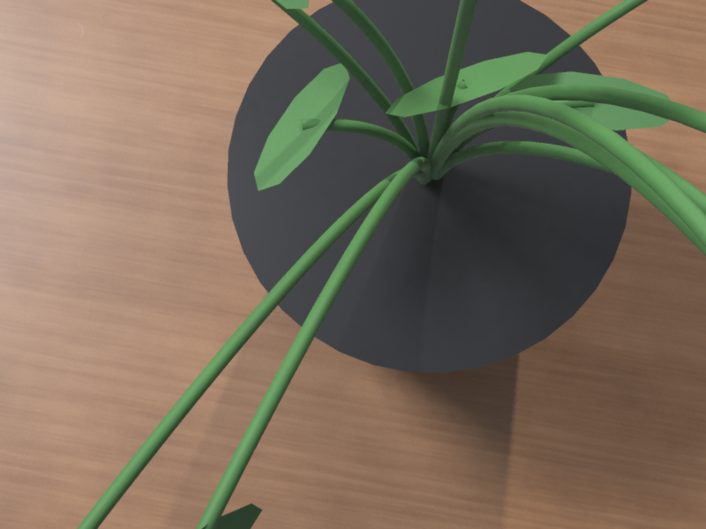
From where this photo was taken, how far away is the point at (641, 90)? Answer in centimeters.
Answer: 45.3 centimetres
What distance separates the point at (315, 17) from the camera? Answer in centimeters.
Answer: 55.8 centimetres
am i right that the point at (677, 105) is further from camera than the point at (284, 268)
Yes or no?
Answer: no
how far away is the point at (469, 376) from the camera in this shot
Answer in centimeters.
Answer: 67.0 centimetres
